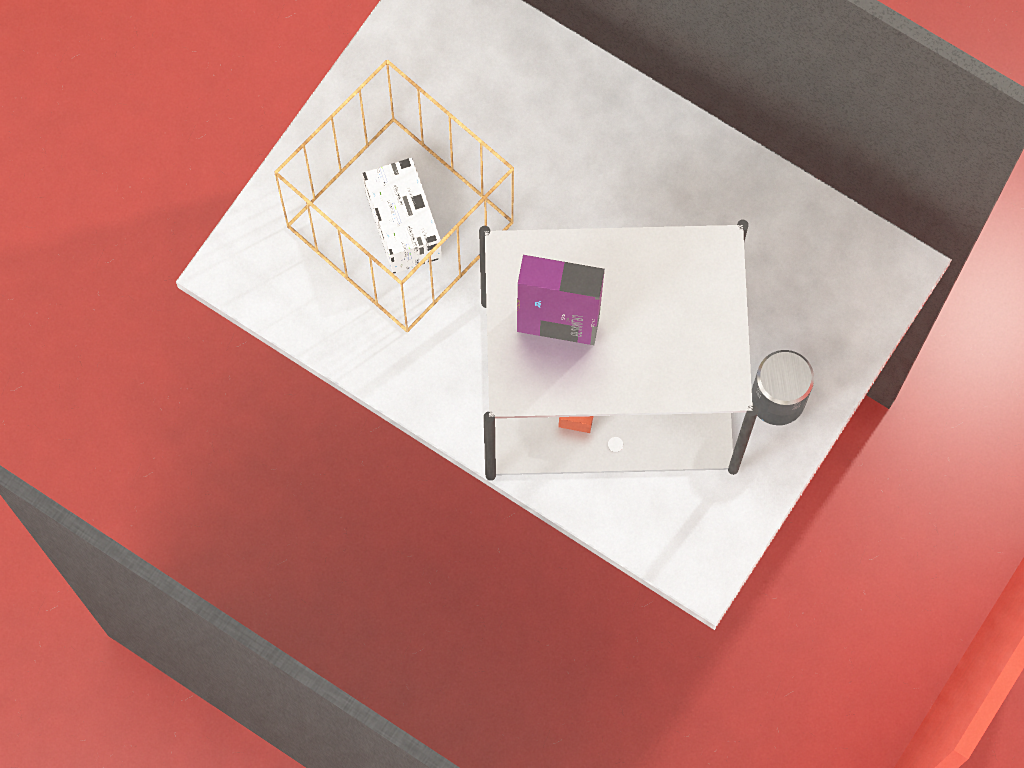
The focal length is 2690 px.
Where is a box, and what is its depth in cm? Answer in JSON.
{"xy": [559, 299], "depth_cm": 313.8}
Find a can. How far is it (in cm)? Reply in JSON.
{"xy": [782, 387], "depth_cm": 346.3}
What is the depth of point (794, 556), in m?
4.477
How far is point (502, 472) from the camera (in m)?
3.536
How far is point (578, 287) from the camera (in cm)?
310.8
